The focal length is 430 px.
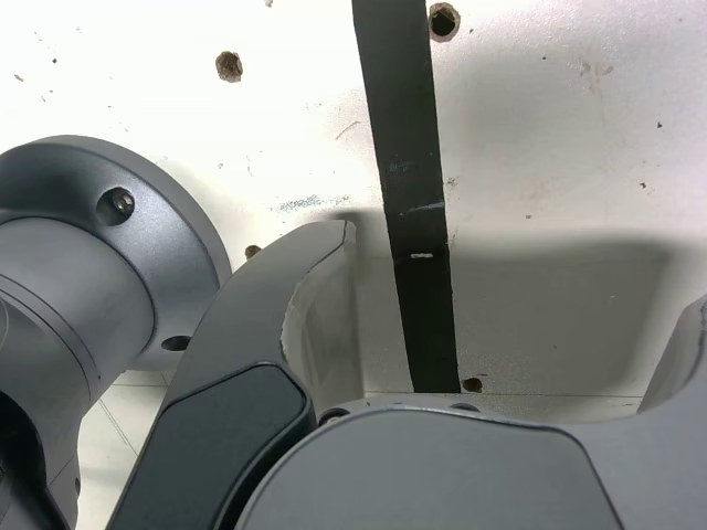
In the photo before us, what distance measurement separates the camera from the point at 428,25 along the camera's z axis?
0.116 meters

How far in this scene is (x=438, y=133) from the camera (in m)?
0.130

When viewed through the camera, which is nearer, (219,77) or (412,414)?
(412,414)

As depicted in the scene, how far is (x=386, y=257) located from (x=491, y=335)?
0.052 meters

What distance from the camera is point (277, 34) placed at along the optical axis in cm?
12.4

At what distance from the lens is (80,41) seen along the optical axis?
135 millimetres

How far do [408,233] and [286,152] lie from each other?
0.161 ft

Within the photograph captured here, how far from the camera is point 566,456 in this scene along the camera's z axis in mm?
53

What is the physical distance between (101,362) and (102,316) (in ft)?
0.048

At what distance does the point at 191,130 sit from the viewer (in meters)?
0.144

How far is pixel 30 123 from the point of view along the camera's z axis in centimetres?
15.4

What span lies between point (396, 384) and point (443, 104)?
11.8cm

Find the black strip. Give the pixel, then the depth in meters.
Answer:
(411,199), 0.143 meters

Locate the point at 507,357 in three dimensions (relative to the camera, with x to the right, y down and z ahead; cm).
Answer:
(6.2, 3.6, 17.0)

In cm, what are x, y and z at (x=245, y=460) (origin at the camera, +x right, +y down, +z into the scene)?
(-1.5, 2.7, 6.0)

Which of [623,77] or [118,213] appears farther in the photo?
[118,213]

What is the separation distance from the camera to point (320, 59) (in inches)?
4.93

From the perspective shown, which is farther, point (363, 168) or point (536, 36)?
point (363, 168)
